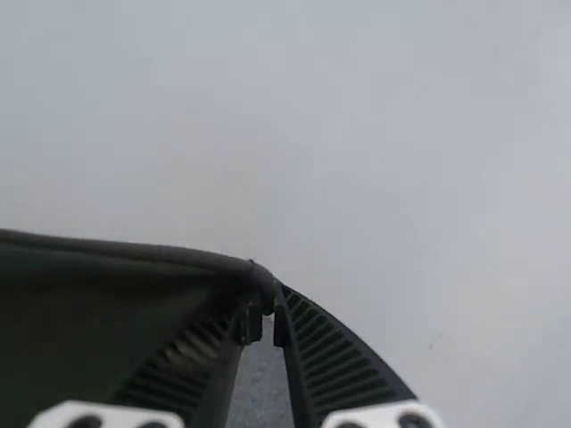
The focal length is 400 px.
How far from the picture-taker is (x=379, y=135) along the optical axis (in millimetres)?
440

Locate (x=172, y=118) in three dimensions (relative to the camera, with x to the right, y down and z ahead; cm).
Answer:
(-13.6, -10.8, 45.2)

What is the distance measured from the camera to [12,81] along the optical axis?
423mm

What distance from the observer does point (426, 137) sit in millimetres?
436

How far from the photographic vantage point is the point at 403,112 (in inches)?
16.99

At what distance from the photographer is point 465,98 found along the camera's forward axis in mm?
421

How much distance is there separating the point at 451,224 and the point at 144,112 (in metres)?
0.368

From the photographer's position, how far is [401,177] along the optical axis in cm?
45.1

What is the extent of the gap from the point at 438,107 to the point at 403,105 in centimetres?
3.6

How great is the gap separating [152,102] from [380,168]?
26.4 centimetres

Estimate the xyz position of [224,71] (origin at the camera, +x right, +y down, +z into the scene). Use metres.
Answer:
(-0.075, -0.154, 0.435)

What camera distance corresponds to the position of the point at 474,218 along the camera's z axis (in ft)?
1.489

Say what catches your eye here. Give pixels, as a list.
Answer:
- olive shirt (98, 303)

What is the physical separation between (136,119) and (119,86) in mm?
37

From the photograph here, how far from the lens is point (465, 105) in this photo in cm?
42.3
